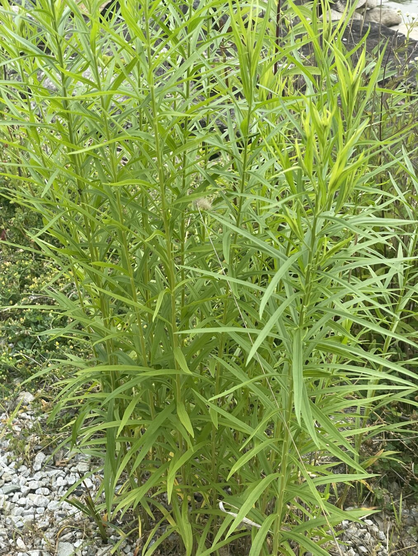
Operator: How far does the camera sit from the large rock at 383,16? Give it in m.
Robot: 4.60
